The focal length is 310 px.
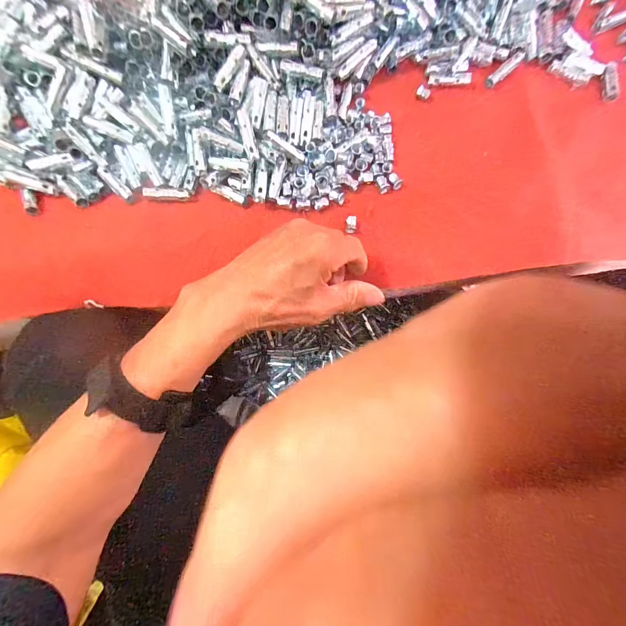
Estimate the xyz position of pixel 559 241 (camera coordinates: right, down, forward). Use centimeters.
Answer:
(21.8, -6.3, 27.0)

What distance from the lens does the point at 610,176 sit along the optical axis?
0.943 ft

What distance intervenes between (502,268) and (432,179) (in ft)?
0.35

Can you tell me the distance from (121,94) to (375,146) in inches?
9.10

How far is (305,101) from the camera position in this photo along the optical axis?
275 millimetres

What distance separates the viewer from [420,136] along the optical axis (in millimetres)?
300

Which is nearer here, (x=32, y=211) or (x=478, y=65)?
(x=32, y=211)

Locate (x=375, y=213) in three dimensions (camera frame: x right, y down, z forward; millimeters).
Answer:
(58, -93, 285)

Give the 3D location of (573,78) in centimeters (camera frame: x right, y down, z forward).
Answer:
(25.5, -22.9, 29.9)

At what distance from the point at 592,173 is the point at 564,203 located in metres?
0.04

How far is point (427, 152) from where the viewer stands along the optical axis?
11.69 inches

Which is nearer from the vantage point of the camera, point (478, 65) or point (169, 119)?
point (169, 119)

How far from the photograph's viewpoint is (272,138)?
10.49 inches

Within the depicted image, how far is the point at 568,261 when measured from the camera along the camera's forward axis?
0.26 m

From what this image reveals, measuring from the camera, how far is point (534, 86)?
30.3cm

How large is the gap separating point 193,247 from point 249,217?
5.8 centimetres

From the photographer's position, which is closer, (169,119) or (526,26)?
(169,119)

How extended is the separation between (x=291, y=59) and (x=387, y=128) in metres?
0.11

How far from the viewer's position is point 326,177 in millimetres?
281

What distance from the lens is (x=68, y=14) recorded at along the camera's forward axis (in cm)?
27.1

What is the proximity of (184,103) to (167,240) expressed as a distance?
12.4cm
